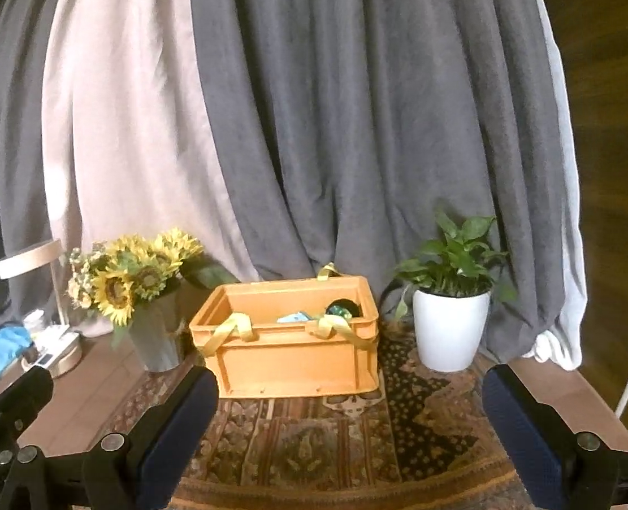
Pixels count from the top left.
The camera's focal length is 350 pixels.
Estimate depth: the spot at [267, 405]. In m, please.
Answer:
0.535 meters
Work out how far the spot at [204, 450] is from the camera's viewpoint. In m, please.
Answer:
0.435 meters
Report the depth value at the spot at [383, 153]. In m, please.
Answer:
0.651 meters
